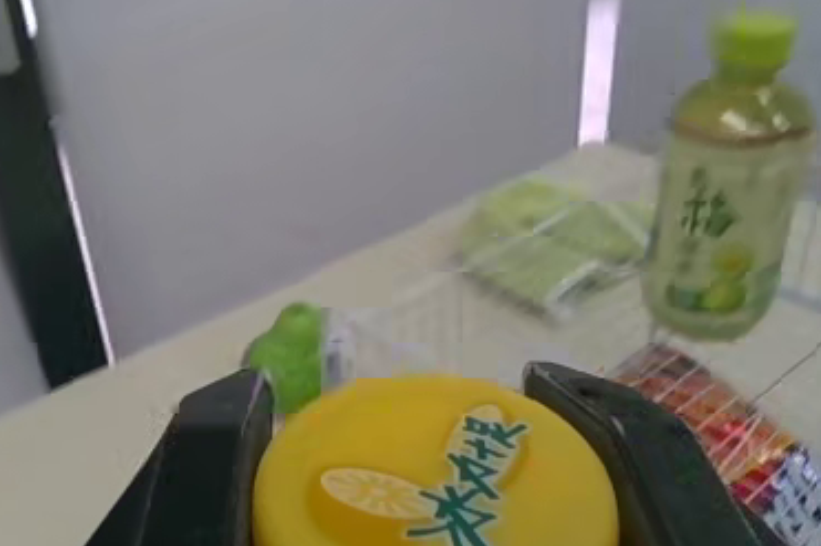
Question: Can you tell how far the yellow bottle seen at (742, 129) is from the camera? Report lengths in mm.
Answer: 377 millimeters

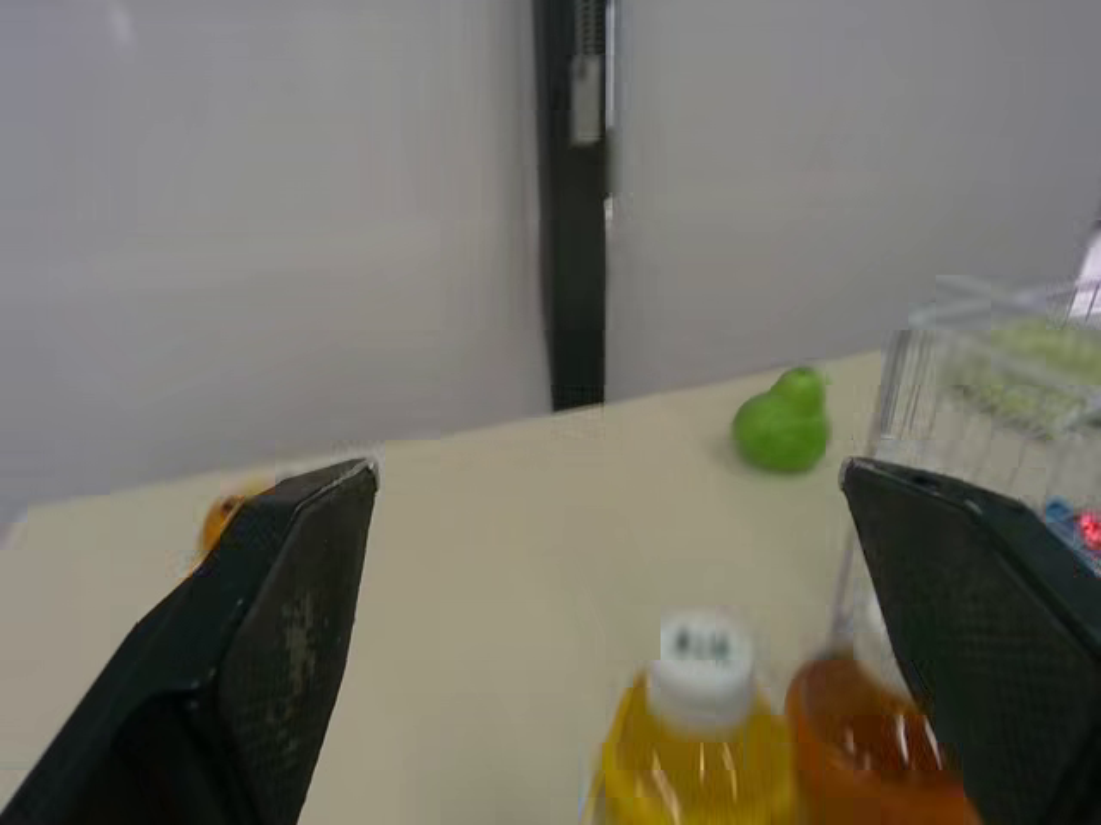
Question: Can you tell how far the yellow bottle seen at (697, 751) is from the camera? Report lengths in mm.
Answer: 187 millimeters

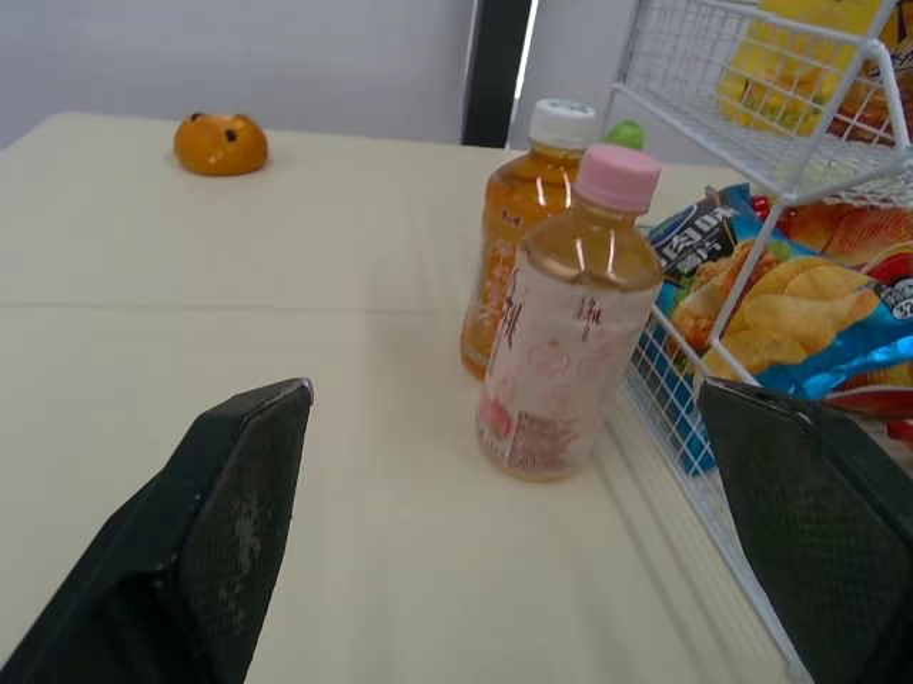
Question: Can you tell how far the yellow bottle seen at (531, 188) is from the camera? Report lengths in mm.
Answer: 274 millimeters

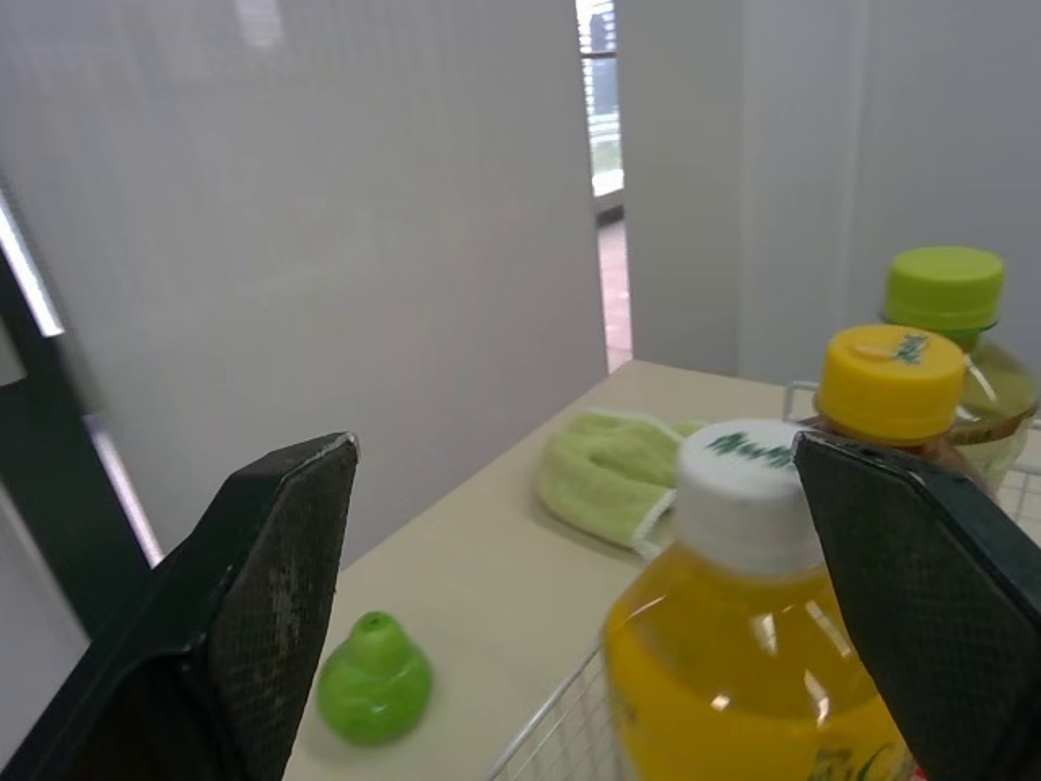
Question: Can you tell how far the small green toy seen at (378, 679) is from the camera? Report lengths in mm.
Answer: 387 millimeters

